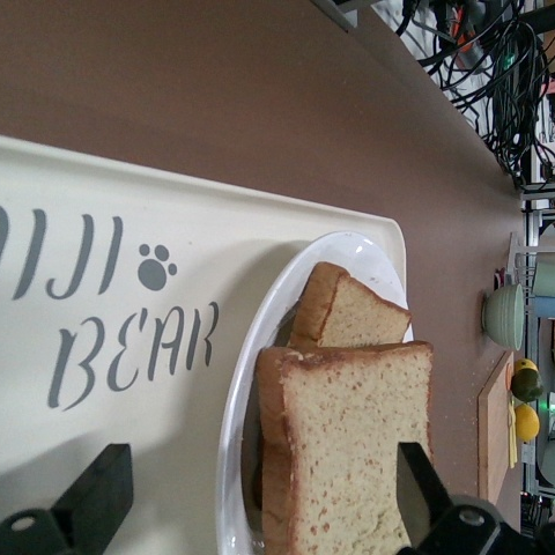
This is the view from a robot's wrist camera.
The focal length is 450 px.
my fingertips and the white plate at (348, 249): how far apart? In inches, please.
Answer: 5.5in.
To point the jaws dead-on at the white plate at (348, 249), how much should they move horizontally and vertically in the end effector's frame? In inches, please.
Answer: Right: 1.7in, up: 2.9in.
